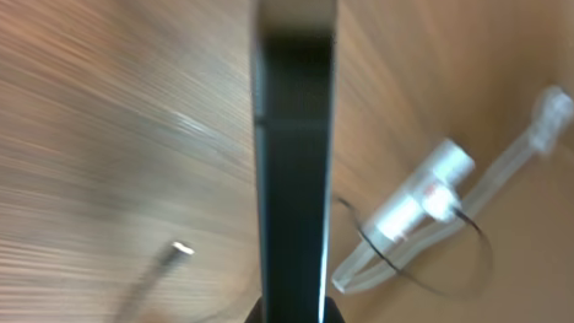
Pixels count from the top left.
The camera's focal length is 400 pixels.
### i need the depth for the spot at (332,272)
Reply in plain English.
Roughly 0.630 m from the viewpoint.

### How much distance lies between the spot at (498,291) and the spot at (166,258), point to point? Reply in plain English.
Close to 0.794 m.

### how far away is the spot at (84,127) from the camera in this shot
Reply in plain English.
That's 0.252 m.

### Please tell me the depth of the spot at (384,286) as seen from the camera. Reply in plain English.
0.856 m.

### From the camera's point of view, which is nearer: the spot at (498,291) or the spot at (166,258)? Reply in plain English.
The closer one is the spot at (166,258).

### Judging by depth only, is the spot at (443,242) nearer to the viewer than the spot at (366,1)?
no

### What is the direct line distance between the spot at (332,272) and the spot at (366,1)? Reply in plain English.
It comes to 0.432 m.

